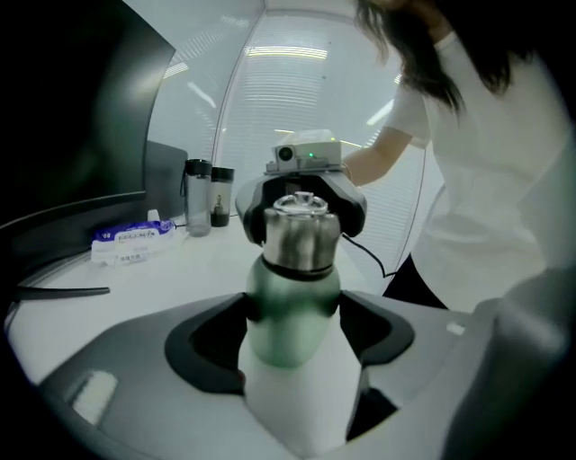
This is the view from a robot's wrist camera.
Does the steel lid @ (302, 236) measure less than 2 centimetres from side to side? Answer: no
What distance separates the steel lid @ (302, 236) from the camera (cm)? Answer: Roughly 7.4 centimetres.
